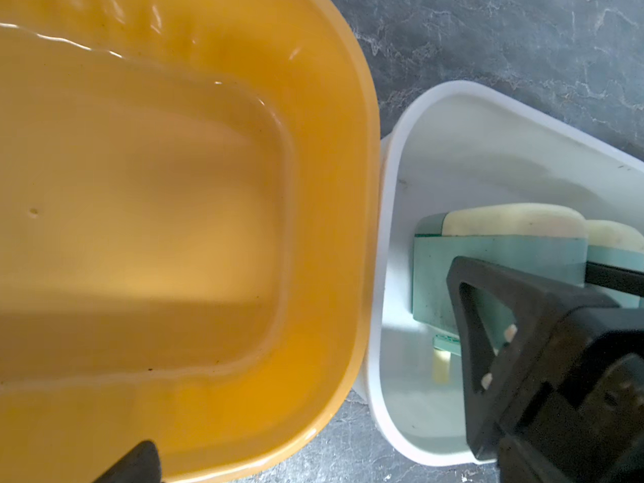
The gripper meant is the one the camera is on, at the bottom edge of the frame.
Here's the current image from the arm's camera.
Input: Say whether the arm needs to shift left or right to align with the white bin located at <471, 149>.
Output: right
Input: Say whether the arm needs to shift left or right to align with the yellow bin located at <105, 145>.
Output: left
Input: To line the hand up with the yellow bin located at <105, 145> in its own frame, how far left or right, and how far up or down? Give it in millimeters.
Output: 94mm to the left; 67mm up
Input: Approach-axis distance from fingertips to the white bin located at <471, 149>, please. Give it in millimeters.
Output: about 152mm
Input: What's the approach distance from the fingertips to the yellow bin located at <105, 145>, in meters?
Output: about 0.090m
